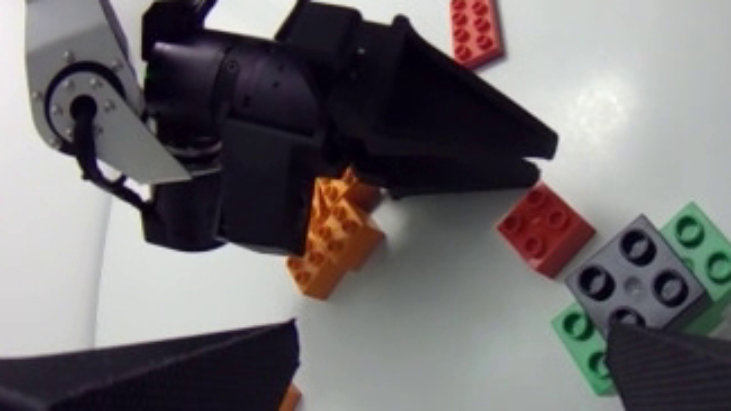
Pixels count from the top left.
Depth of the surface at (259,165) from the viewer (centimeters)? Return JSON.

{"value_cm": 22.3}

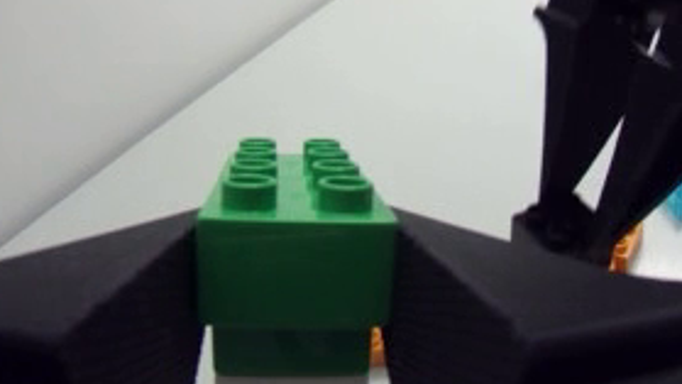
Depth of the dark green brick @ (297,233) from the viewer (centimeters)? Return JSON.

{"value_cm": 8.9}

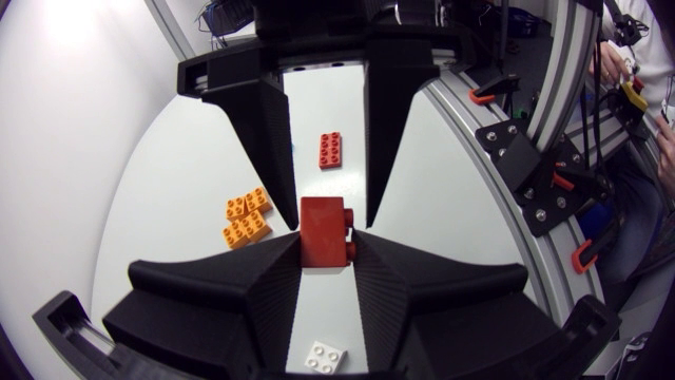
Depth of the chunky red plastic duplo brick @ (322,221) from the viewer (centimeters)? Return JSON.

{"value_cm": 12.1}

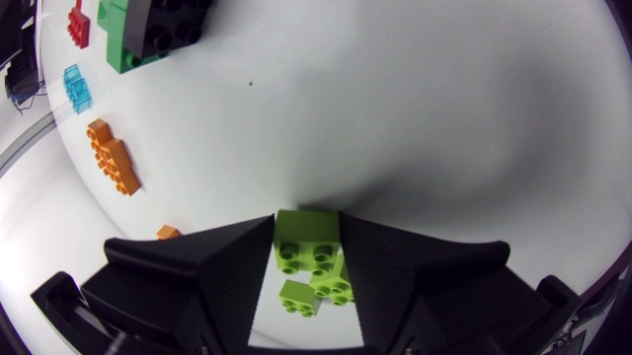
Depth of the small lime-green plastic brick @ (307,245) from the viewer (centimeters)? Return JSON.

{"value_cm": 9.2}

